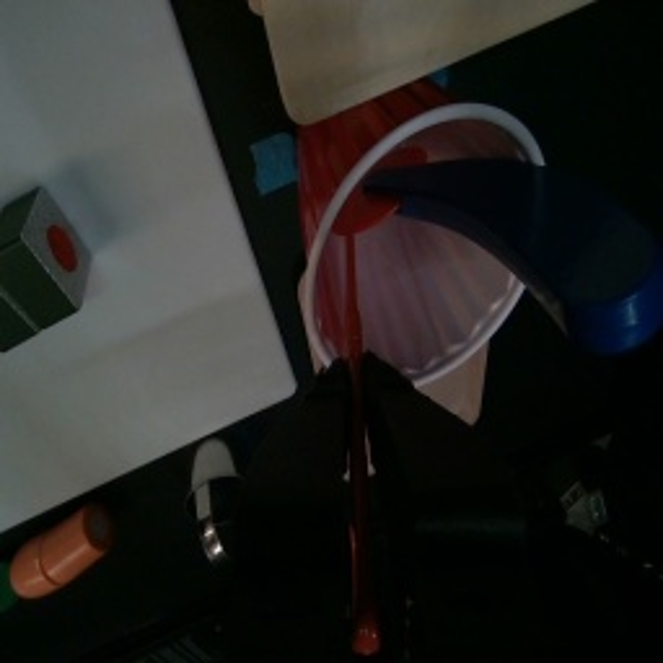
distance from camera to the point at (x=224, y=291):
27.6 cm.
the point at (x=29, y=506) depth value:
33.4 cm.
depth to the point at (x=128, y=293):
25.8 cm.
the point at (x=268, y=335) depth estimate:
30.7 cm.
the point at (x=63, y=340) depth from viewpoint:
26.3 cm.
